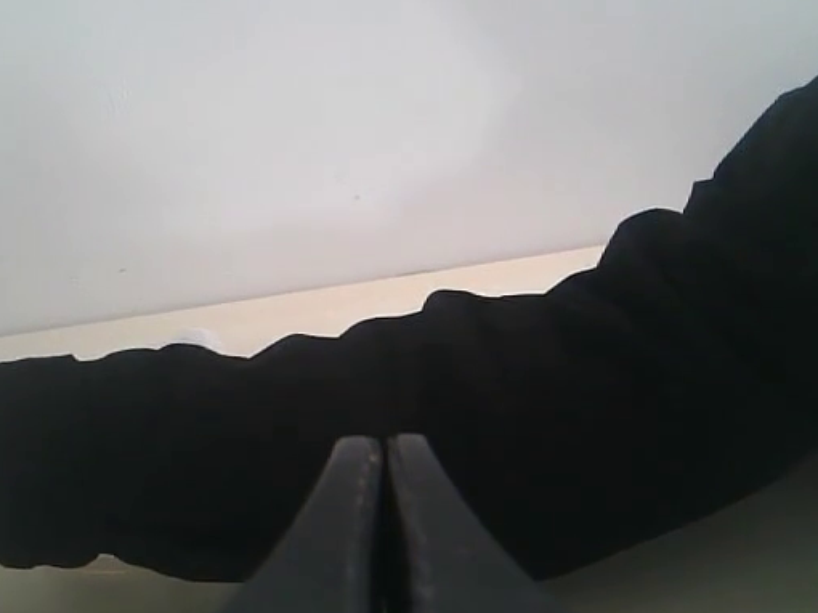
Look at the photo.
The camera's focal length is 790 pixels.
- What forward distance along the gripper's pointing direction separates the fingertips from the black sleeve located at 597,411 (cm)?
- 15.8cm.
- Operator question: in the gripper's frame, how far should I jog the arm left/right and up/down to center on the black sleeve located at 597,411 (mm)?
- Right: 84mm, down: 78mm.
